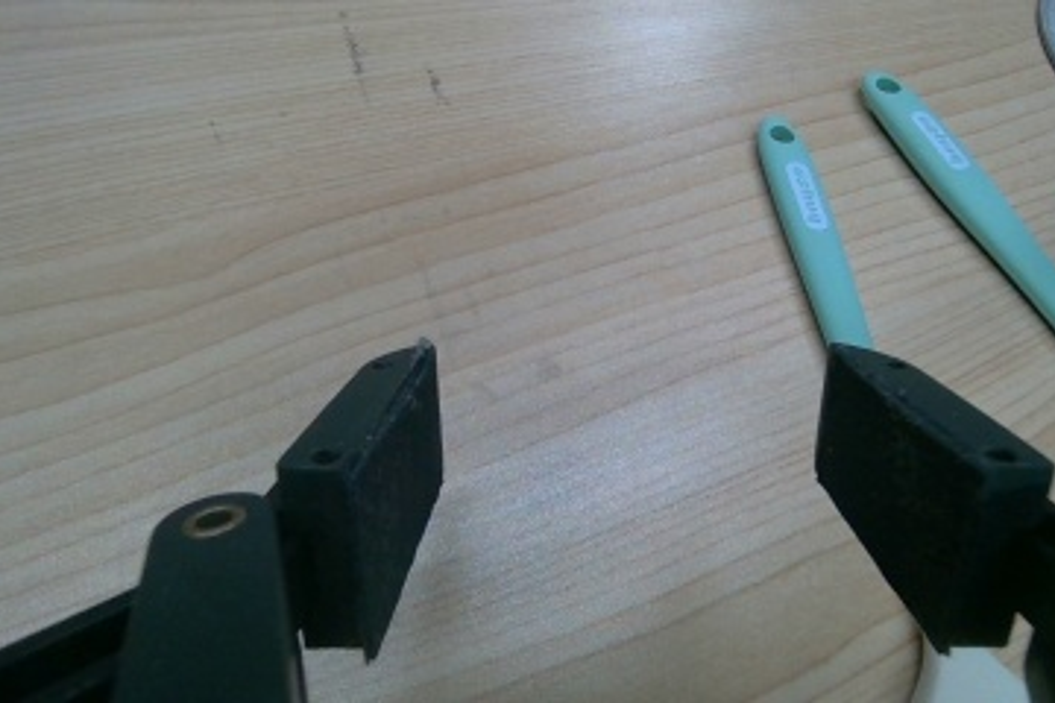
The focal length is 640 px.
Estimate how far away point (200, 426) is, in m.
0.140
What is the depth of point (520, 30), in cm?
20.8
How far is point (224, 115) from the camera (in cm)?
18.0
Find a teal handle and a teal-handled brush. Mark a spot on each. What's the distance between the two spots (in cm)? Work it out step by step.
Teal handle: at (795, 188), depth ≈ 17.9 cm
Teal-handled brush: at (930, 147), depth ≈ 19.2 cm
Gap in the image plane ≈ 4.9 cm
Depth gap = 19.2 − 17.9 = 1.3 cm
Straight-line distance = √(gap in the image plane² + depth gap²) = √(4.9² + 1.3²) = 5.1 cm
